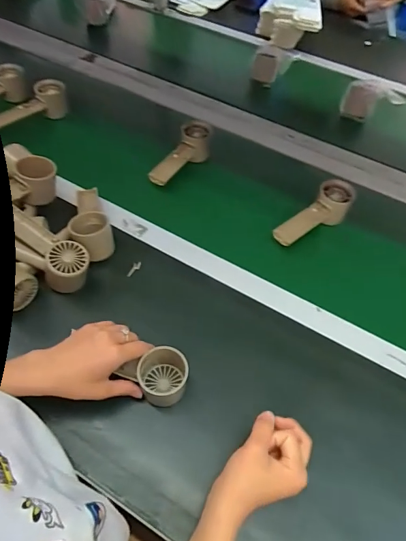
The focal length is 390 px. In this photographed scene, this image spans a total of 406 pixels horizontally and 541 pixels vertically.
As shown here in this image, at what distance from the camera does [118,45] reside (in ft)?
3.789

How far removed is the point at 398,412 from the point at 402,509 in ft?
0.346

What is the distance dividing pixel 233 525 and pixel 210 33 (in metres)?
1.138

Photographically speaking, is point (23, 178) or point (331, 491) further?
point (23, 178)

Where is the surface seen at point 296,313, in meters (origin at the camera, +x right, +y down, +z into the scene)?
(0.134, 0.062, 0.558)

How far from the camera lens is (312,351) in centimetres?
53.0

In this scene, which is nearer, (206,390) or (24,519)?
(24,519)

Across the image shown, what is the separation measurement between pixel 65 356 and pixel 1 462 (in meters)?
0.151

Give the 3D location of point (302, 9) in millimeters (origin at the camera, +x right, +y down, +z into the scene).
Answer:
(257, -677, 1014)

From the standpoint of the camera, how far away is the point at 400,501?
434 millimetres

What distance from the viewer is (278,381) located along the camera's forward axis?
1.696ft

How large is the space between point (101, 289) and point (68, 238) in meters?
0.086

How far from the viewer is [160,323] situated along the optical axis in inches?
22.05

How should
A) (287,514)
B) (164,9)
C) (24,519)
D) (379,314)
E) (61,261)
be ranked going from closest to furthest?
(24,519) → (287,514) → (61,261) → (379,314) → (164,9)

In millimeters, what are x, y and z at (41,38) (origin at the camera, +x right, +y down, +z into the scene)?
(-417, -598, 1009)

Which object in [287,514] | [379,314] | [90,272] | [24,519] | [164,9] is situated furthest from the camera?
[164,9]

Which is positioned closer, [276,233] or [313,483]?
[313,483]

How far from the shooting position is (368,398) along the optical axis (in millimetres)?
495

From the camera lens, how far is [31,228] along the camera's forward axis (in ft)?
1.739

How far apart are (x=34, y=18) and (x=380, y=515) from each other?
4.654 feet

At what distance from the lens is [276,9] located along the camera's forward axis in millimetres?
1027

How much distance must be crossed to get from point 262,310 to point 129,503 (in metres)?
0.291

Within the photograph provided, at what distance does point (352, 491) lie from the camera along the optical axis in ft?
1.435
